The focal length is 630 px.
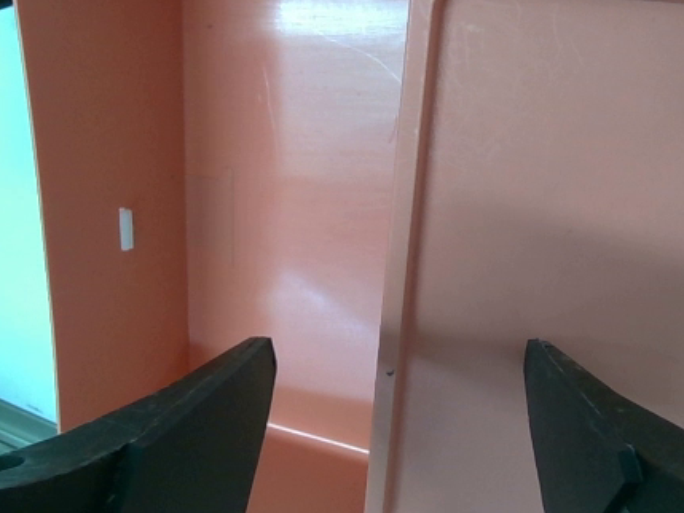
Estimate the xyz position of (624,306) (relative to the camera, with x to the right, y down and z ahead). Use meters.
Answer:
(0.064, 0.011, 0.136)

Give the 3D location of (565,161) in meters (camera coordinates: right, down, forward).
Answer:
(0.049, -0.021, 0.133)

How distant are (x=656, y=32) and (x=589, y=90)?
0.017 meters

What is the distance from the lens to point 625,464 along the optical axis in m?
0.074

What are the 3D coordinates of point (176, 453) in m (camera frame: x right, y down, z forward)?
(-0.025, 0.030, 0.097)

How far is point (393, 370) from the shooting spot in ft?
0.526

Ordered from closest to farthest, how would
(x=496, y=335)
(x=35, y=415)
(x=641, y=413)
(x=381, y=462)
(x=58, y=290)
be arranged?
(x=641, y=413) < (x=496, y=335) < (x=381, y=462) < (x=58, y=290) < (x=35, y=415)

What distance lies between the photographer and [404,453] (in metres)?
0.168

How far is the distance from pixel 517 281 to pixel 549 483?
0.156 ft

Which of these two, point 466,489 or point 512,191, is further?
point 466,489

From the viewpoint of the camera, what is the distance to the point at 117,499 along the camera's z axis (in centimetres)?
7.9

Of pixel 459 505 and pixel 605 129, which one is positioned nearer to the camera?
pixel 605 129

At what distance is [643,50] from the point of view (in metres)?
0.121

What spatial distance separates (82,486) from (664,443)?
73 mm

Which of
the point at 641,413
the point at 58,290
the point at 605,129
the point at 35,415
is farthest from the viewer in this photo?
the point at 35,415

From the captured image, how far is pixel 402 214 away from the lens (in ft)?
0.488

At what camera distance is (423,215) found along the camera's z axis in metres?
0.149

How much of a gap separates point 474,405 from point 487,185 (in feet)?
0.185

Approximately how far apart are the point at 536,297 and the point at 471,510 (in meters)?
0.064

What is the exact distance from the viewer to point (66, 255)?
0.742 ft

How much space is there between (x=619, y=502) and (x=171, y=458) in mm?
63

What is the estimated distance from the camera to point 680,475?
0.215ft
